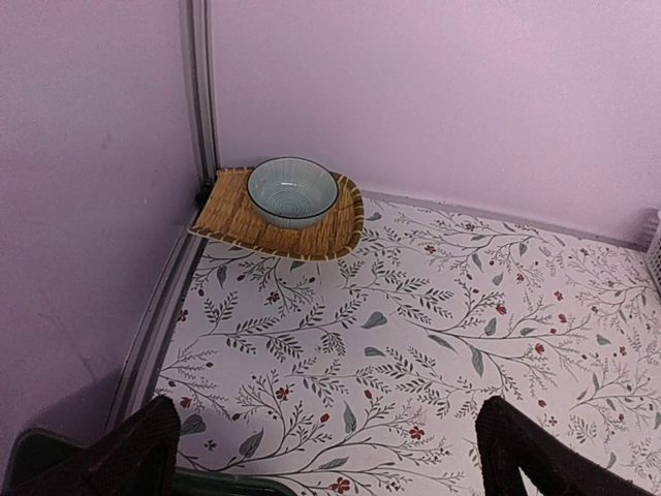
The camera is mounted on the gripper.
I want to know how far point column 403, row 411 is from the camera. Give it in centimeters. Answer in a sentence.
The z-distance from the camera to point column 403, row 411 is 31.9 centimeters.
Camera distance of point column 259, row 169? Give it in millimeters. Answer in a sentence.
Along the camera's viewing axis, point column 259, row 169 is 436 millimeters out.
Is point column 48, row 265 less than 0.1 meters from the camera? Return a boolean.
false
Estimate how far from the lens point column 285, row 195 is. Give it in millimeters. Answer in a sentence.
Point column 285, row 195 appears at a camera distance of 461 millimeters.
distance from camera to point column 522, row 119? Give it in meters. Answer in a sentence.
Looking through the camera, point column 522, row 119 is about 0.429 meters away.
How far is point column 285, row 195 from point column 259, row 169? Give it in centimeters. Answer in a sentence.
The actual distance between point column 285, row 195 and point column 259, row 169 is close to 5.0 centimeters.
